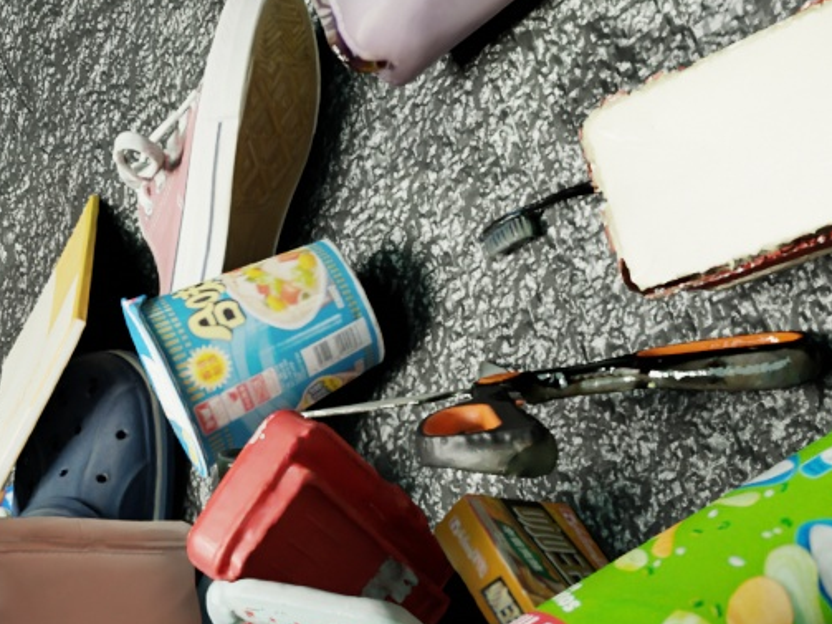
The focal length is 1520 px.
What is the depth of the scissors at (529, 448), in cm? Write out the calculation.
Opposite edges: (302, 415), (816, 339)
Actual size parallel to the image plane ~ 21.1 cm
Apparent size = sqrt((816 - 302)**2 + (415 - 339)**2) = 520 px
Distance = focal length * actual size / apparent size = 1520 * 21.1 / 520 = 61.7 cm
